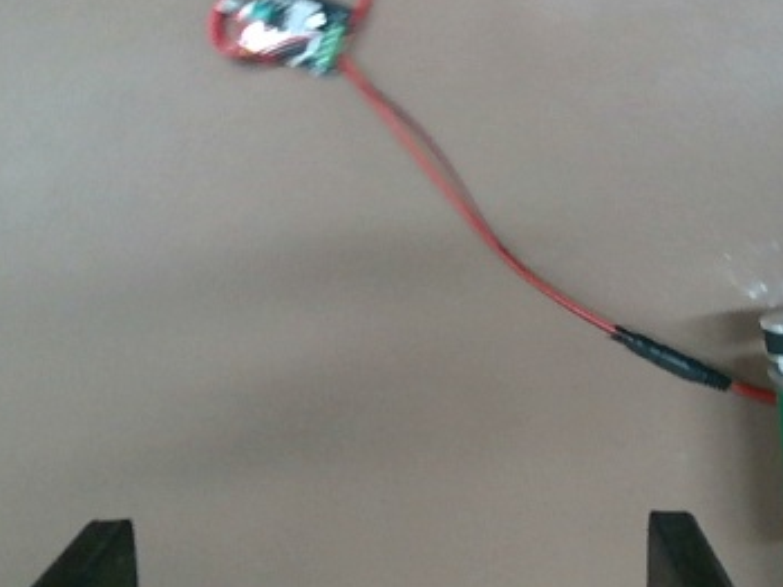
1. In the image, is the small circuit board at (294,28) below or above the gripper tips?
above
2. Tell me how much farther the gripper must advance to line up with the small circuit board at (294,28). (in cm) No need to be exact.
approx. 27cm
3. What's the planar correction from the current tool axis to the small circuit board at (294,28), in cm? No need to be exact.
7cm left, 13cm up
